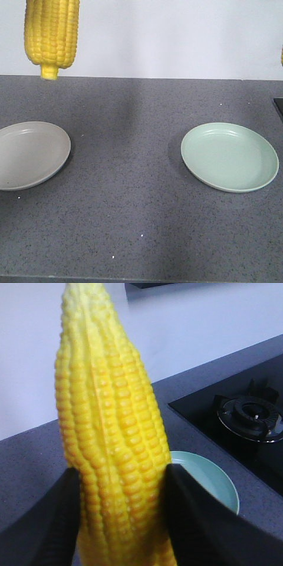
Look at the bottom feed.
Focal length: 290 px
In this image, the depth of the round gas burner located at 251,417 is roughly 70 centimeters.
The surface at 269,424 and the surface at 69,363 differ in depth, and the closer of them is the surface at 69,363.
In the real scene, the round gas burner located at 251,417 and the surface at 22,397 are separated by 52 centimeters, point to point.
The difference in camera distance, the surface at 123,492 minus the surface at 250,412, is -62 centimeters.
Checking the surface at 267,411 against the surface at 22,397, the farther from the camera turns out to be the surface at 267,411.
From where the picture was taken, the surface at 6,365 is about 53 centimeters away.
